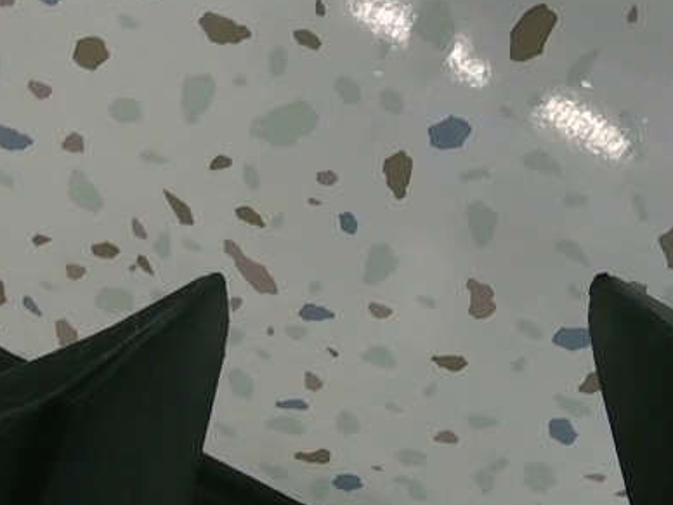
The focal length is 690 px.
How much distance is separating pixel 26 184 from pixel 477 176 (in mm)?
197

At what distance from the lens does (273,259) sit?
0.963 feet

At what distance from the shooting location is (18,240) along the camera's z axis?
0.329 m

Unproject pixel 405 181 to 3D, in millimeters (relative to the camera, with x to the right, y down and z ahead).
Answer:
(26, -27, 257)

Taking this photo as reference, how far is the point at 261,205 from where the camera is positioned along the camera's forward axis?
28.1 cm

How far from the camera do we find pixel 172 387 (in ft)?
0.393

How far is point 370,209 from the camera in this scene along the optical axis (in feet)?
0.879

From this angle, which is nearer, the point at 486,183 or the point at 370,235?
the point at 486,183

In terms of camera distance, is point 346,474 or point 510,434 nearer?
point 510,434

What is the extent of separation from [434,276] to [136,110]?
0.444ft

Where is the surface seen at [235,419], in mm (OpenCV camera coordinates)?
(-49, 82, 351)

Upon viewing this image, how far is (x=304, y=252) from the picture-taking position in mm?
287

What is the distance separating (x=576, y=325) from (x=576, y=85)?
0.099 meters

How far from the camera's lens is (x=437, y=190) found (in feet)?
0.837

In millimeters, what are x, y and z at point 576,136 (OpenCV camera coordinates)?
(84, -40, 229)

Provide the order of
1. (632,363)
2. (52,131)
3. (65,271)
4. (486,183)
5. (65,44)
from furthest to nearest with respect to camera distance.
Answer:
(65,271) > (52,131) > (65,44) > (486,183) > (632,363)

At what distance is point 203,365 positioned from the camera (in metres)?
0.137

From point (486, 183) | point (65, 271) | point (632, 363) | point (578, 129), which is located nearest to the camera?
point (632, 363)

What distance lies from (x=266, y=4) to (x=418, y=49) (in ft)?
0.183

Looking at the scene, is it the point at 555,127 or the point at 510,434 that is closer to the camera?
the point at 555,127

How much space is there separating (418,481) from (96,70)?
0.236 m

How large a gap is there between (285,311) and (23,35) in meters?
0.152

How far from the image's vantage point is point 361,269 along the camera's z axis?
28.4 centimetres
